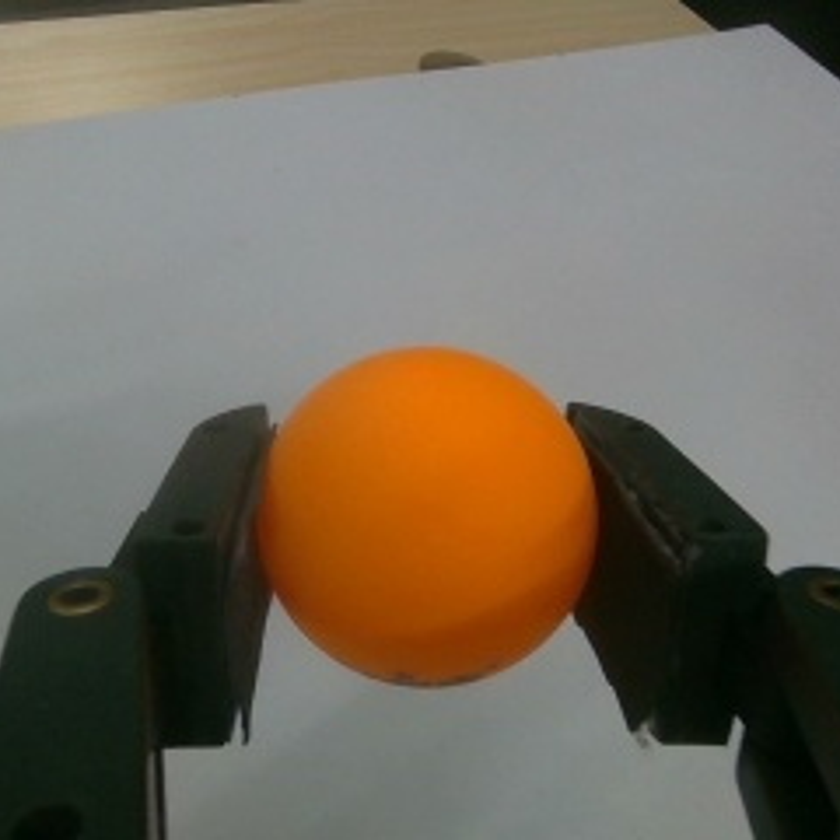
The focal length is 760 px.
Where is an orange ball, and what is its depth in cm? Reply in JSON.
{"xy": [428, 502], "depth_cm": 6.9}
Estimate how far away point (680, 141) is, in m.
0.393
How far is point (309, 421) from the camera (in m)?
0.079
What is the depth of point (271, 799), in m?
0.175
